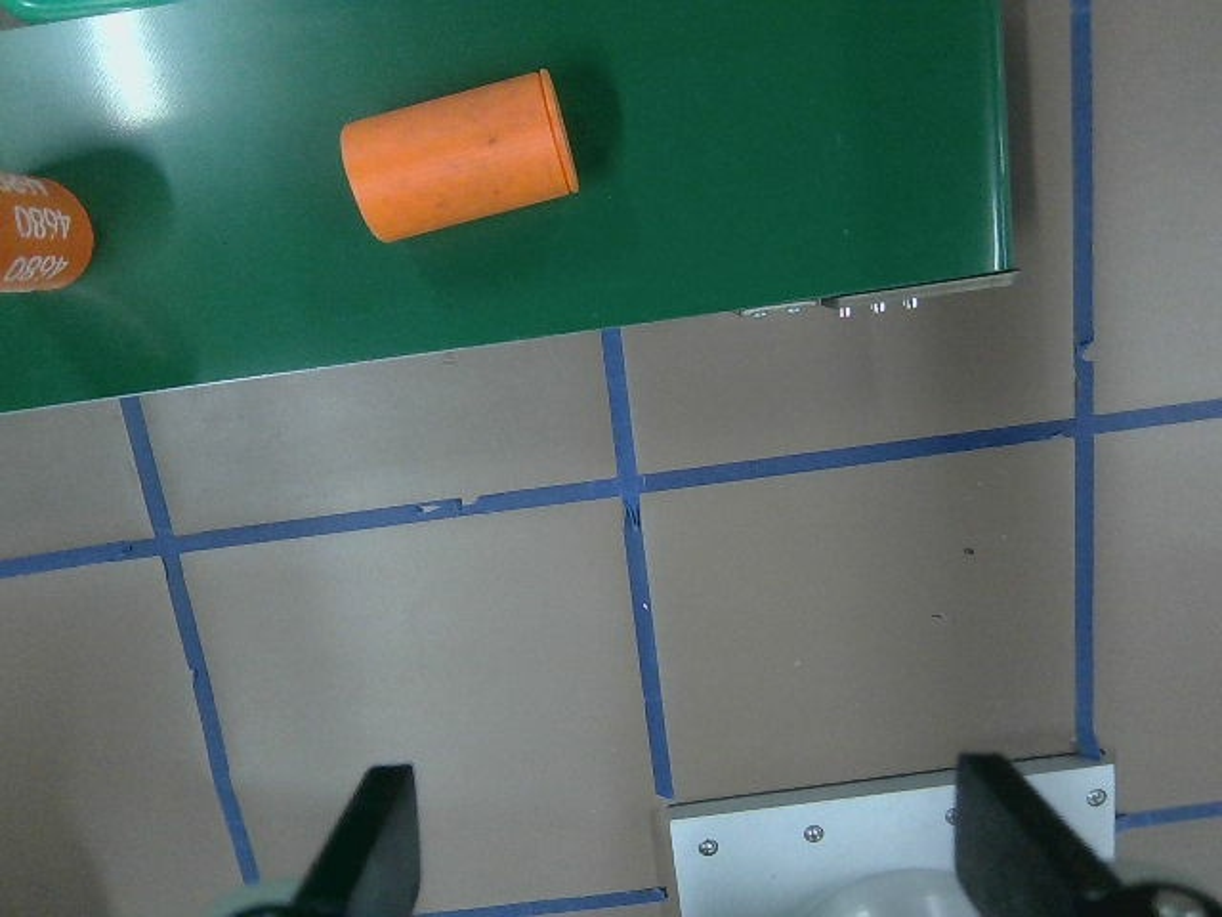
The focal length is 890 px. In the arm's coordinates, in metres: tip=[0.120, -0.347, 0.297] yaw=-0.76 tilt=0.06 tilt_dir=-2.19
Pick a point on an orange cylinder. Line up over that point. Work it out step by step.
Orange cylinder: pixel (472, 153)
Where the gripper would land: (634, 472)
Error right in the image ~ -0.061 m
Error up in the image ~ 0.142 m
Image right, in the arm's axes = (cos(yaw), sin(yaw)) = (cos(-0.76), sin(-0.76)) = (0.725, -0.689)
Image up, in the arm's axes = (-sin(yaw), cos(yaw)) = (0.689, 0.725)
Move = error right * image right + error up * image up = -0.061 * (0.725, -0.689) + 0.142 * (0.689, 0.725) = (0.054, 0.145) m
Target = tip + move = (0.120, -0.347) + (0.054, 0.145) = (0.174, -0.202) m
Length of the move = sqrt(0.054**2 + 0.145**2) = 0.155 m
Lined up already (within 0.02 m)? 0.155 >= 0.02, so no
